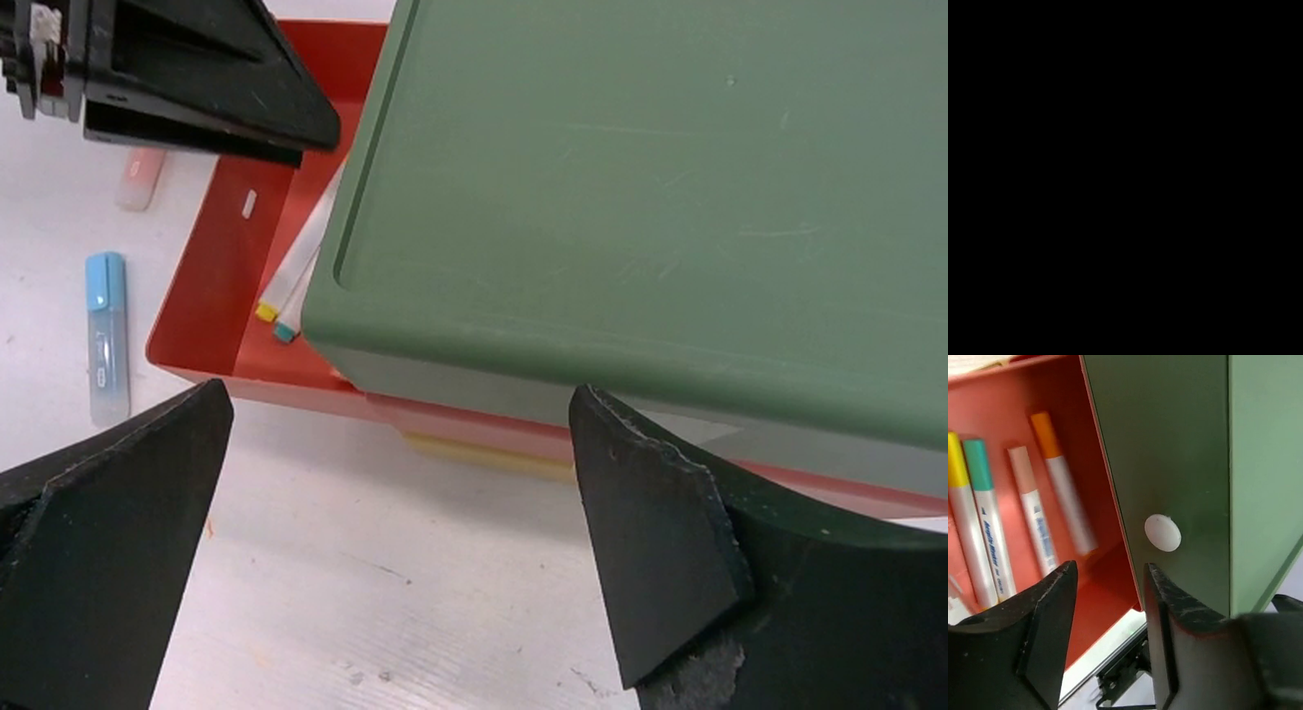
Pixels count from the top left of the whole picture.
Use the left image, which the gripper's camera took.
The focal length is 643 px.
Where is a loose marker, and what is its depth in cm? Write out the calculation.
Location: (104, 335)
Edges: (89, 340), (128, 340)
Size in the image = 128 - 89 = 39 px
Physical size ≈ 2.4 cm
Depth = focal length × physical size / size in the image = 643 × 2.4 / 39 = 39.6 cm
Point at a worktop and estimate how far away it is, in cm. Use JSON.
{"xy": [394, 578], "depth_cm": 35.1}
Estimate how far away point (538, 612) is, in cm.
33.6
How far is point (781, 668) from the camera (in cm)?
6.6
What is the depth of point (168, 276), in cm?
43.3
